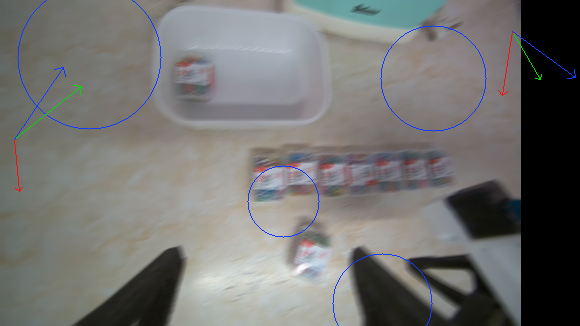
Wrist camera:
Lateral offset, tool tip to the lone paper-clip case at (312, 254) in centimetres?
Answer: right 7.5 centimeters
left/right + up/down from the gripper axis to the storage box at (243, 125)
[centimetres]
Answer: left 2.6 centimeters, up 1.4 centimeters
